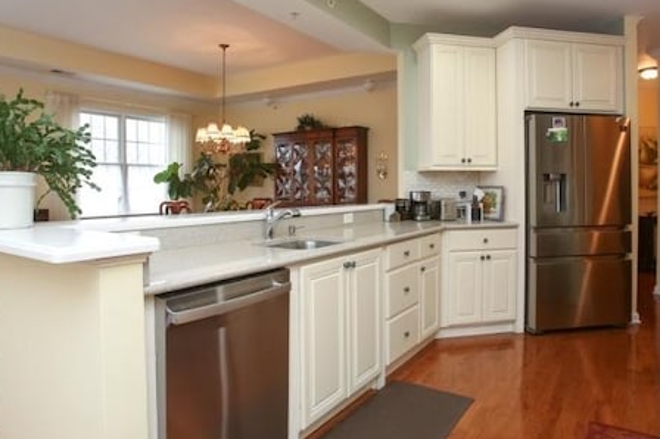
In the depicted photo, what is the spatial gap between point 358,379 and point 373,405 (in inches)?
7.9

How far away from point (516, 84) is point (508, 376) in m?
2.23

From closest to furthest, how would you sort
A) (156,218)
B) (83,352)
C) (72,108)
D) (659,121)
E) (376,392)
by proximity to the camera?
(83,352)
(156,218)
(376,392)
(659,121)
(72,108)

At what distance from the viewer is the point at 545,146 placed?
3.61 m

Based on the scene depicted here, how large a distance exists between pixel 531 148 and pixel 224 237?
99.6 inches

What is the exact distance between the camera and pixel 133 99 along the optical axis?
260 inches

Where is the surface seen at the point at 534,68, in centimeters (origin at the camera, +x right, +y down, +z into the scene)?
(166, -123, 362)

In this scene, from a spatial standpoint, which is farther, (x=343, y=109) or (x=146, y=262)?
(x=343, y=109)

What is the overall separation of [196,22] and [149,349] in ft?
12.6

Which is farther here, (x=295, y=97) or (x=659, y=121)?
(x=295, y=97)

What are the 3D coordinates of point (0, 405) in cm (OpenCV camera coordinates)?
(-123, 69, 180)

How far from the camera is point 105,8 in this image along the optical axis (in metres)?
4.10

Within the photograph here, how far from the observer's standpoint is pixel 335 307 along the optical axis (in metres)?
2.33

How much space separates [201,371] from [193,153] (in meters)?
6.26

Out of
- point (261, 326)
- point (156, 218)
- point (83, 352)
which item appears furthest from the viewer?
point (156, 218)

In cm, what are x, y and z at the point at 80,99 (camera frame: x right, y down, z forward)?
(-323, -156, 599)

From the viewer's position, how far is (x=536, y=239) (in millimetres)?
3652

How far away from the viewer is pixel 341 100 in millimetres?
6406

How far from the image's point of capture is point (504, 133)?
3822mm

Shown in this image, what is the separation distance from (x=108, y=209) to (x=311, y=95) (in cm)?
325

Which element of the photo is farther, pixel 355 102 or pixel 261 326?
pixel 355 102

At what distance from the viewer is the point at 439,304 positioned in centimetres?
360
